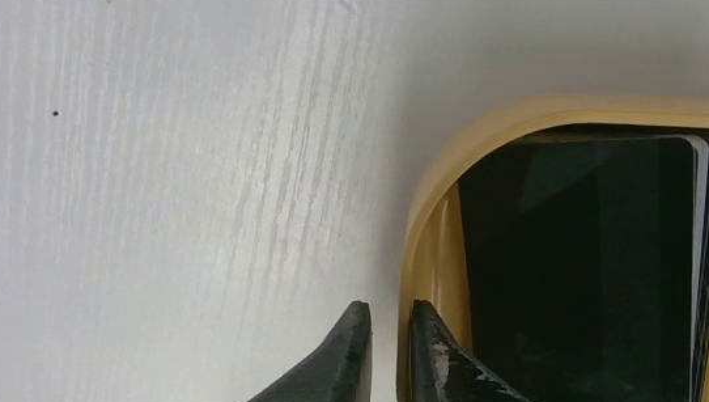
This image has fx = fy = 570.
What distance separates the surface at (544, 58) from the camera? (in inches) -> 5.8
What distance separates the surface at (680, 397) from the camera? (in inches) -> 5.0
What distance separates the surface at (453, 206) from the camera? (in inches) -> 5.4
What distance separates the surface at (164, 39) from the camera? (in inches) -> 6.2
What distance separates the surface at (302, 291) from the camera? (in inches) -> 6.8
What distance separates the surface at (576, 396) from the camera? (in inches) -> 5.3
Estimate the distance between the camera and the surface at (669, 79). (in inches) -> 5.7
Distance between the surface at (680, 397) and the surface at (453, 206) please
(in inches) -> 2.8
